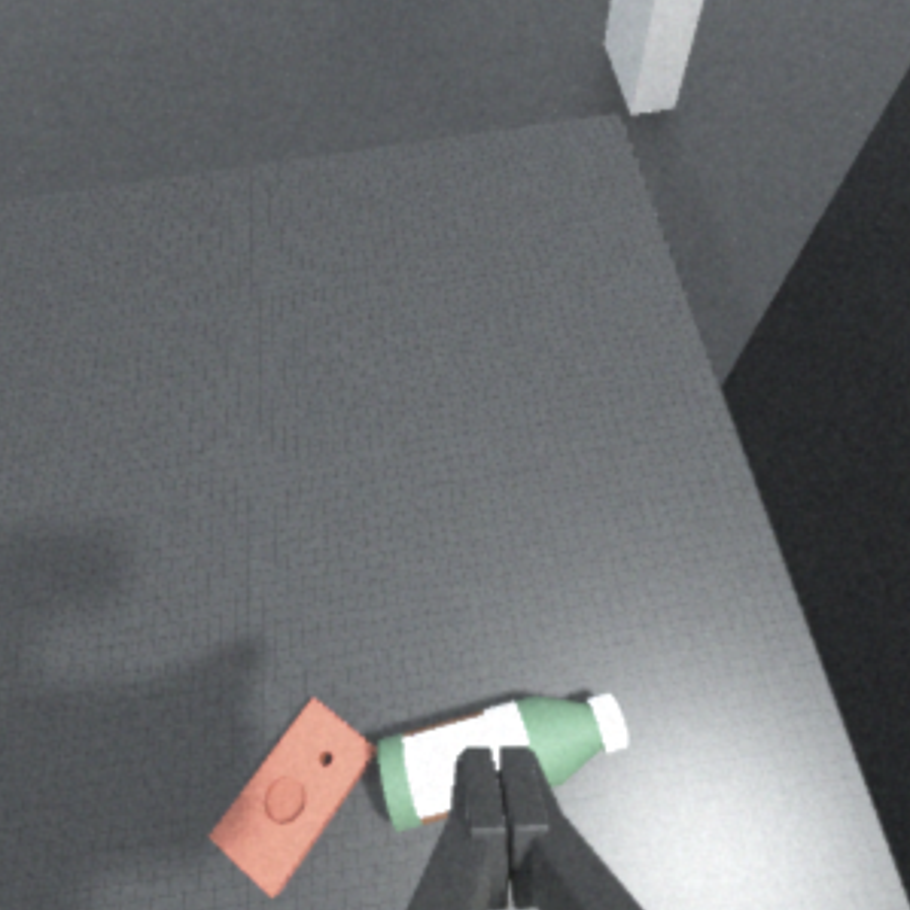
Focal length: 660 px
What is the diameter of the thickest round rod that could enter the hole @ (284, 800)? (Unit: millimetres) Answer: 25mm
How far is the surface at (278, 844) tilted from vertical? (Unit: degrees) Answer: 90 deg
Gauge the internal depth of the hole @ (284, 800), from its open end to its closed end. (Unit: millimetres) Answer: 9mm
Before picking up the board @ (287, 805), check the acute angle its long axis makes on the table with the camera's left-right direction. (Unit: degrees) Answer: 54 deg
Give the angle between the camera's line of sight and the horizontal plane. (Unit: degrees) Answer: 64 deg
